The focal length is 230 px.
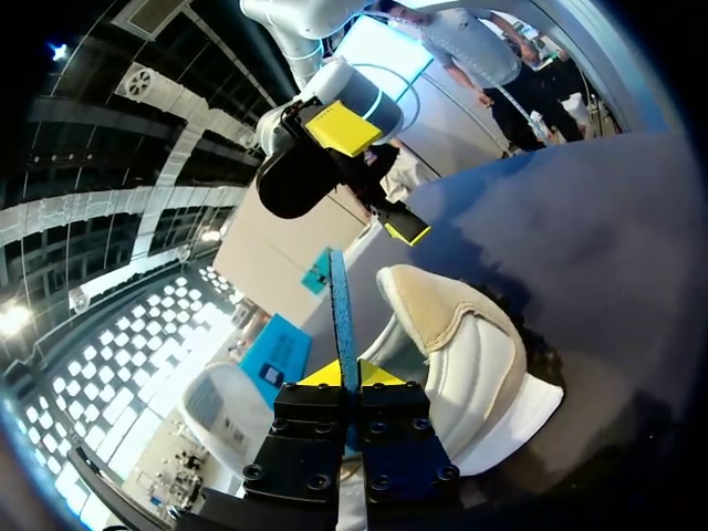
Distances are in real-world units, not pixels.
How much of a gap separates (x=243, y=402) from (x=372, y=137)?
0.17 metres

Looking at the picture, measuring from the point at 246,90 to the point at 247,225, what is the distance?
163.27 inches

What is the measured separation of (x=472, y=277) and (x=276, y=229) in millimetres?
2245

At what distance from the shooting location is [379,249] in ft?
2.38

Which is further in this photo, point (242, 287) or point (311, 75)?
point (242, 287)

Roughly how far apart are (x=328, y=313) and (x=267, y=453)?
2.331 ft

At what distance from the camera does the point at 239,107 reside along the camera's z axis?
13.363 ft

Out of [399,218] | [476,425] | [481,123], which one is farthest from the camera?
[481,123]

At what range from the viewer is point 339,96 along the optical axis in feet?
0.91

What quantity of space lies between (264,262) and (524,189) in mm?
2467

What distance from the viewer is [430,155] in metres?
1.86

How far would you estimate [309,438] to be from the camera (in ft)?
0.20

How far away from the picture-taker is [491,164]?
36.5 centimetres

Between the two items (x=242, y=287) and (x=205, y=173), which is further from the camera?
(x=205, y=173)

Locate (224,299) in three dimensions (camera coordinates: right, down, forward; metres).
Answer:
(-3.943, 0.869, 6.409)

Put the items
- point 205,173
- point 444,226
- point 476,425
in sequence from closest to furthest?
point 476,425
point 444,226
point 205,173

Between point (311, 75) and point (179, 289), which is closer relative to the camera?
point (311, 75)

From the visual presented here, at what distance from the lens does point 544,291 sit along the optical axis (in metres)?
0.14

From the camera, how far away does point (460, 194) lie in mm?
428

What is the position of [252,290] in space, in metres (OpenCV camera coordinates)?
(-1.158, 0.226, 2.553)

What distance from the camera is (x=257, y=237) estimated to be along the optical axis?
7.551 feet

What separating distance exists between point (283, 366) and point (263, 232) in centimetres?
202.4

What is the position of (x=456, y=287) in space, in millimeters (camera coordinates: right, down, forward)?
(44, 7, 92)
